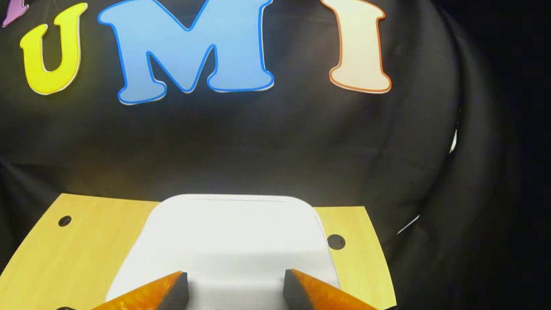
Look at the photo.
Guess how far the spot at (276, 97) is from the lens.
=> 46.3 cm
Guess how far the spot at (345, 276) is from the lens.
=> 42.4 cm
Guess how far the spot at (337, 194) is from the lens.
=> 63.6 cm
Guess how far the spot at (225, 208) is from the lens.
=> 23.3 cm
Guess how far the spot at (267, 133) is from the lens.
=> 50.8 cm
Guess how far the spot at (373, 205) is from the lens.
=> 66.4 cm
